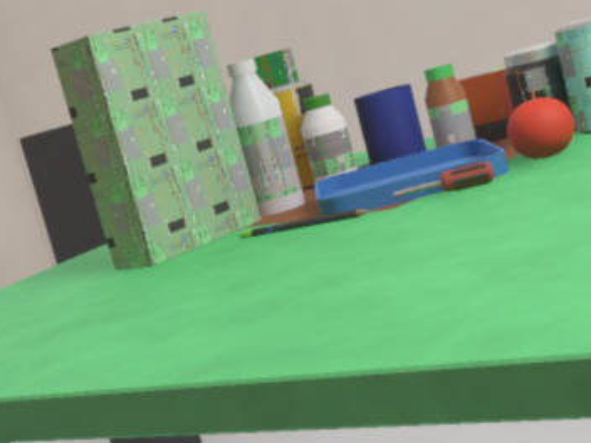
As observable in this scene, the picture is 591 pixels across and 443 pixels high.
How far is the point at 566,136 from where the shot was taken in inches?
42.72

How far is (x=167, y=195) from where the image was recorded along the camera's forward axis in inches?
43.49

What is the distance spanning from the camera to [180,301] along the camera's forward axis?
0.87 meters

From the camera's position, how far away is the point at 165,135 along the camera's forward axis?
1111 millimetres

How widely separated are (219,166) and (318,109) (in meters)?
0.19

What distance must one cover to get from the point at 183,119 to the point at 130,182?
0.319ft

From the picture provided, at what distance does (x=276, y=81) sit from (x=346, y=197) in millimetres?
375

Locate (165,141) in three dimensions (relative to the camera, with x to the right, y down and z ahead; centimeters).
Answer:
(-12.4, -7.6, 111.0)

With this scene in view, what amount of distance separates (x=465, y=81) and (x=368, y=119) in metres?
0.12

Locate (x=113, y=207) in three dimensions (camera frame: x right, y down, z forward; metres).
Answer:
(-0.172, -0.014, 1.096)

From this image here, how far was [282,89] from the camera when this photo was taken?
134.4 centimetres

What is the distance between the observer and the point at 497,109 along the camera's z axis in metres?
1.33

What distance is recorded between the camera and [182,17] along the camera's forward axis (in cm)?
114.5

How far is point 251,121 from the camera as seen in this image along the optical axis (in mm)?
1214

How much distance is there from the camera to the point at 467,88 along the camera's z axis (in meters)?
1.34

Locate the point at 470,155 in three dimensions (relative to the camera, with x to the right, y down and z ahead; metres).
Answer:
(0.182, -0.069, 1.239)

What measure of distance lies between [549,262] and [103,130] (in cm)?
51.8
